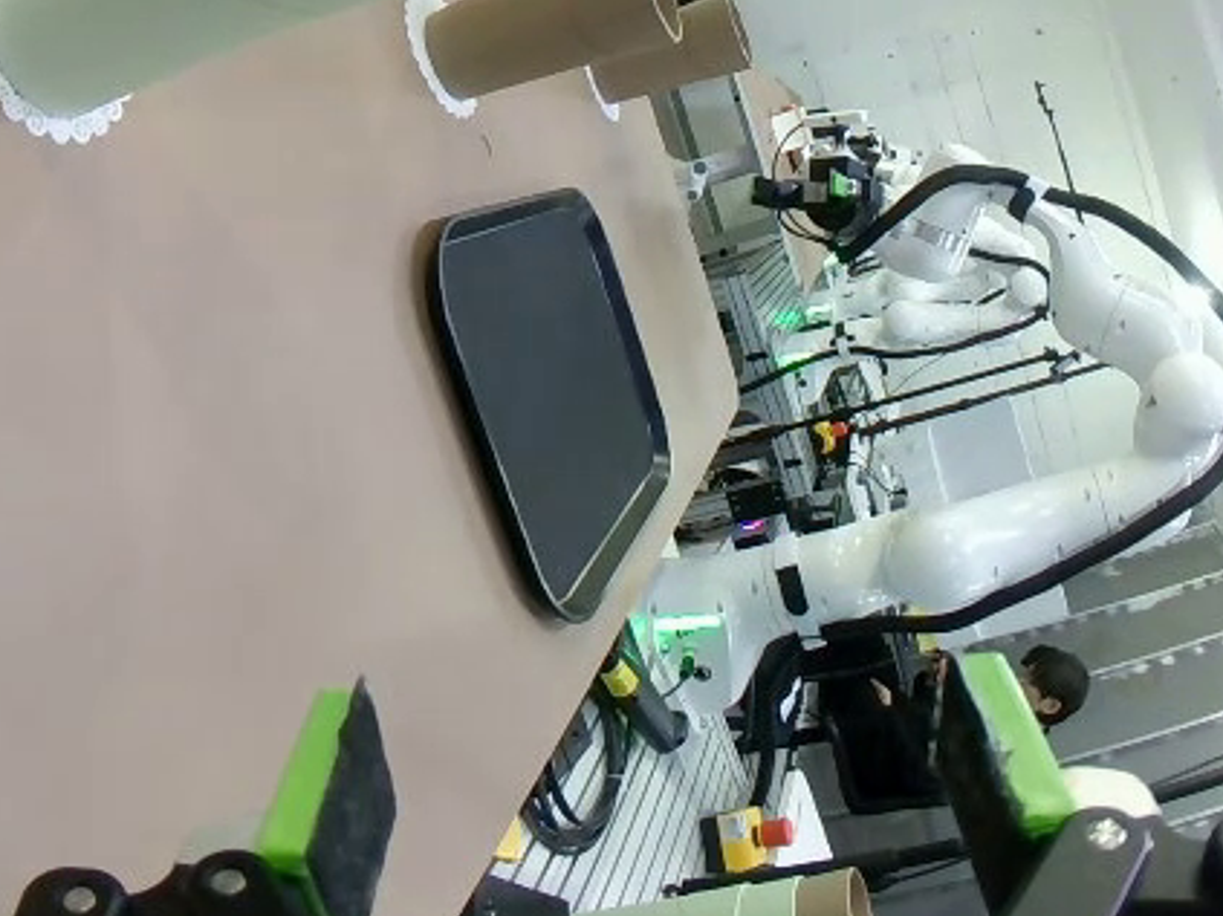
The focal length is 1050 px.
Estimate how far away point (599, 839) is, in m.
0.953
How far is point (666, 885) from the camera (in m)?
1.076
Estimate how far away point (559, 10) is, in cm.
67.4
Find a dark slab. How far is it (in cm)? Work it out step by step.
Pixel: (542, 394)
Endpoints: (494, 209), (615, 571)
Size in pixels = √((615 − 494)² + (571 − 209)²) = 382 px
Actual size ≈ 27.8 cm
Distance = focal length × actual size ÷ size in pixels = 1050 × 27.8 ÷ 382 = 76.4 cm
